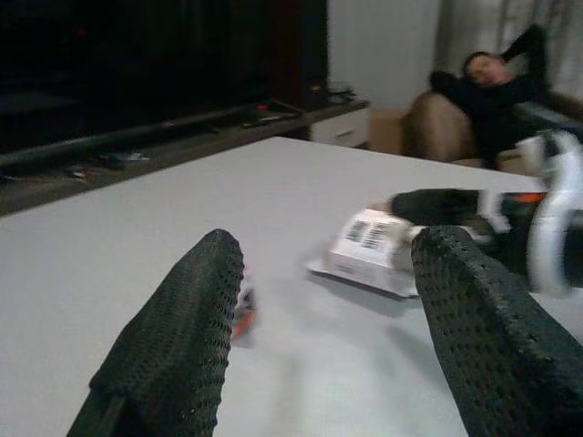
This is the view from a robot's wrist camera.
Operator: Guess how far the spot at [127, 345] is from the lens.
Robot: 2.4 inches.
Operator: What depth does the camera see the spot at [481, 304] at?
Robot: 2.6 inches.
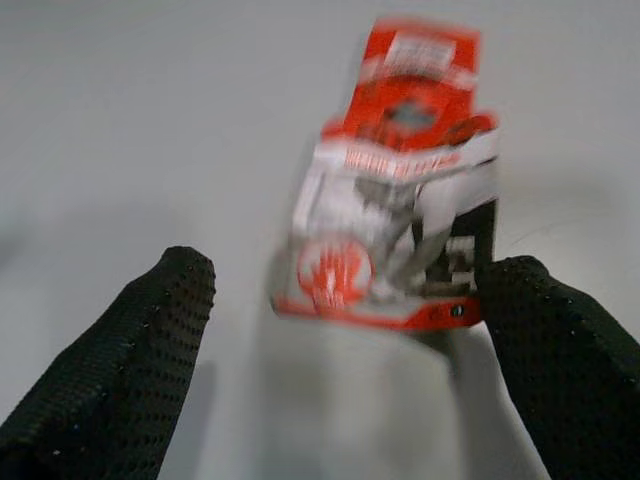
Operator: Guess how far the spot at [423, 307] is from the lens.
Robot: 4.6 inches.
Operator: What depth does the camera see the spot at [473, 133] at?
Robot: 5.3 inches.
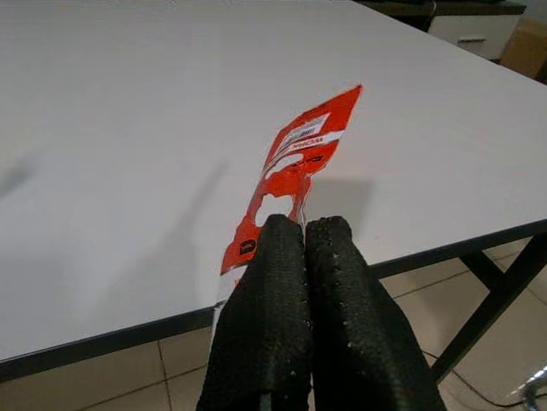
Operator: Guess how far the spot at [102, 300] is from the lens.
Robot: 6.7 inches.
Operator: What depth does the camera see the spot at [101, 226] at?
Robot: 8.1 inches.
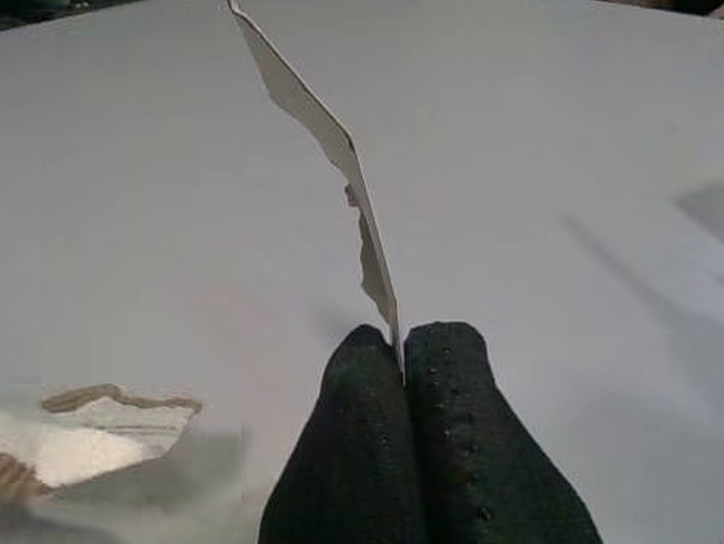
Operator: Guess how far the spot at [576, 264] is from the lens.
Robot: 11.4 inches.
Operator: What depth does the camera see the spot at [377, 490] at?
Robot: 2.4 inches.
